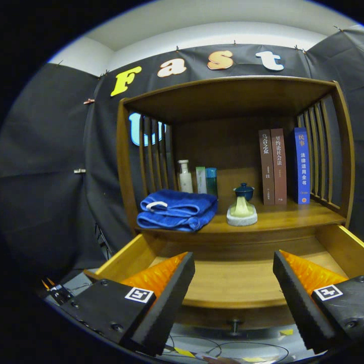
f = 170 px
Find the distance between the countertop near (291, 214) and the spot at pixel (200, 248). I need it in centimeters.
roughly 29 cm
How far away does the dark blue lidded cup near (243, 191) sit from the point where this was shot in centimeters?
Its depth is about 51 cm.
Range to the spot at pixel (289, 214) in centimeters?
Maybe 34 cm.
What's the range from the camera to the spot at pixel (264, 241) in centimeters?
The spot at pixel (264, 241) sits about 41 cm away.
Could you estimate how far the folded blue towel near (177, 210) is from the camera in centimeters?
I'd say 39 cm.
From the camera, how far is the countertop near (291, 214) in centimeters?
Looks like 33 cm.
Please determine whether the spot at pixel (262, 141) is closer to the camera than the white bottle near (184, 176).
Yep
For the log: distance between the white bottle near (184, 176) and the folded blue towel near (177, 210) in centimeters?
Estimated: 23 cm.
